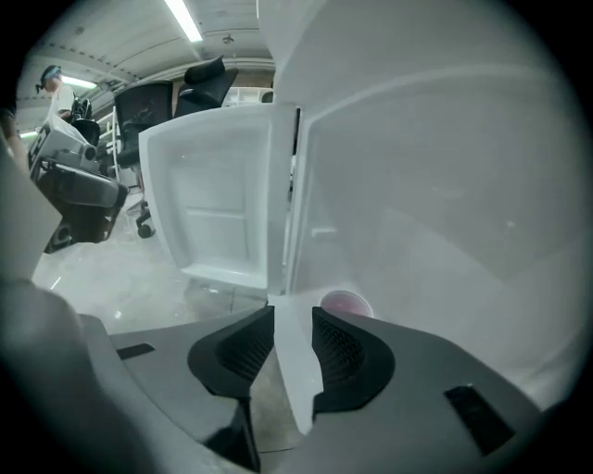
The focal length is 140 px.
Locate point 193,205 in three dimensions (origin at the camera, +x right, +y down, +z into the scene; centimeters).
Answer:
(-20.8, -6.3, 24.3)

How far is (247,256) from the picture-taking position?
0.297 m

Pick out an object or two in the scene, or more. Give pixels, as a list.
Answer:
- pink cup (345, 303)

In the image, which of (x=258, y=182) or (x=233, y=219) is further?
(x=233, y=219)

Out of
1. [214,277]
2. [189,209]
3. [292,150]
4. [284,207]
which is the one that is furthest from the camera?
[214,277]

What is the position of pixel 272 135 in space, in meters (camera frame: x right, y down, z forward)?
(-0.029, -0.130, 0.155)

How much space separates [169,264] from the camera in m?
0.341

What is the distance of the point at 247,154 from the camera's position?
189 millimetres

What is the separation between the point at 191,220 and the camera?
26.1cm

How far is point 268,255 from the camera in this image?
243mm

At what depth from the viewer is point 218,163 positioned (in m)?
0.198

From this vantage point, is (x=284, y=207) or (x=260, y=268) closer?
(x=284, y=207)

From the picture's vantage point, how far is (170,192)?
8.95 inches

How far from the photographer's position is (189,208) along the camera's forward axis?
24.7 centimetres

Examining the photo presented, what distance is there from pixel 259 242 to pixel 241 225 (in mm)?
49

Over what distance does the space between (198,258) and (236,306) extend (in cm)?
15.7

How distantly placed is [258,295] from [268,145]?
1.061 ft

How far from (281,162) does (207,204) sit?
0.169 m
